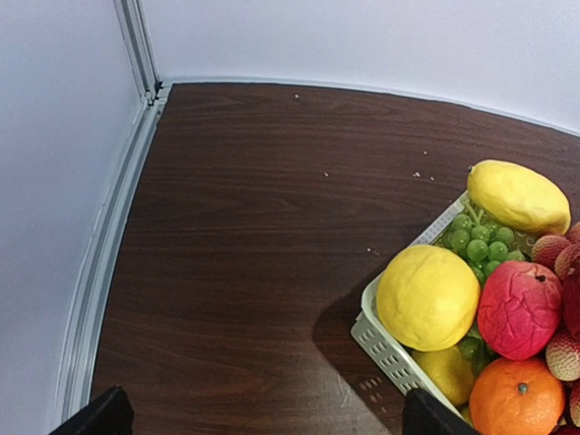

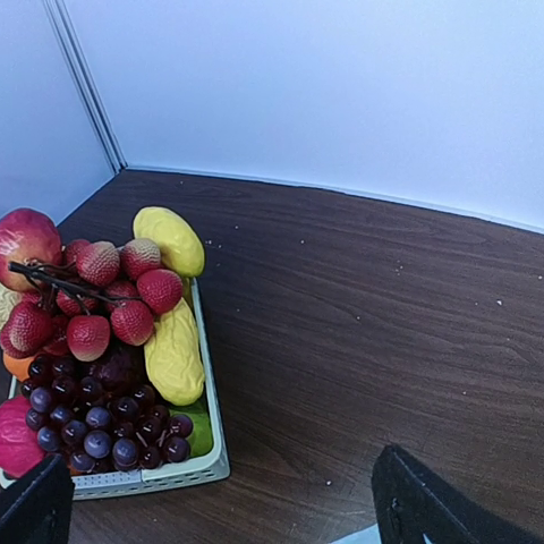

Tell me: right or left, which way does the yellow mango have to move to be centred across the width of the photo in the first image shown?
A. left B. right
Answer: A.
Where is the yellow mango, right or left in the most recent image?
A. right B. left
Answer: B.
